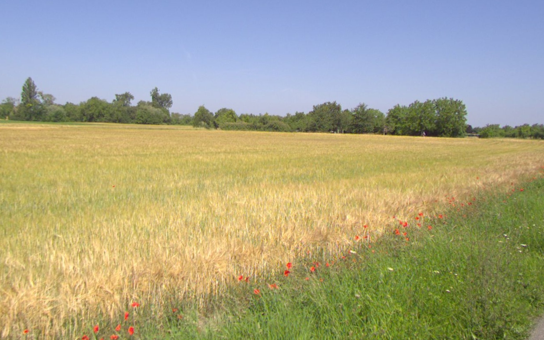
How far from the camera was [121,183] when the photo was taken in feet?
40.3

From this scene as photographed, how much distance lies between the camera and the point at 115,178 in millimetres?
13150

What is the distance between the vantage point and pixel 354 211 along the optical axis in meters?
8.20

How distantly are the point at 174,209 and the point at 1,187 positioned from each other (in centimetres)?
460

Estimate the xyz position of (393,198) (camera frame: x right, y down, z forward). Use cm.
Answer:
(258, 58, 979)

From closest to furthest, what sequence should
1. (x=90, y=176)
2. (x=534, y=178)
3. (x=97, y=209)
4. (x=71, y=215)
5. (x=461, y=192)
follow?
(x=71, y=215) → (x=97, y=209) → (x=461, y=192) → (x=90, y=176) → (x=534, y=178)

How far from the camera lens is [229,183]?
13.4 meters

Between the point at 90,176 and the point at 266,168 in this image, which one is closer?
the point at 90,176

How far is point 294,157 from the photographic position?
24151 millimetres

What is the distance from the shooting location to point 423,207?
879 cm

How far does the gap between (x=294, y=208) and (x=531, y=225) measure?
3.90 m

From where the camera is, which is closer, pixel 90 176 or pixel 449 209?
pixel 449 209

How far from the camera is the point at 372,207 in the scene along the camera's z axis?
897 cm

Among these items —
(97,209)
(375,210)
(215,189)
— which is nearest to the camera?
(375,210)

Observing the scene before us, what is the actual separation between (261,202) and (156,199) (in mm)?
2475

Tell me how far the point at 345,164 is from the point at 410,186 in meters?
8.80

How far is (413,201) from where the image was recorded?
30.0 ft

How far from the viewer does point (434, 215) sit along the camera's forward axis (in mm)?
8913

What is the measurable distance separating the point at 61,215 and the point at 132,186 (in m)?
4.14

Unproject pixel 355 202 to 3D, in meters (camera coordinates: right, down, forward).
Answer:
(1.79, 0.67, 9.93)

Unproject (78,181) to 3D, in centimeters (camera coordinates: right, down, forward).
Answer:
(-566, 35, 1220)

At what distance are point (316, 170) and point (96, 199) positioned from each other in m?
9.76
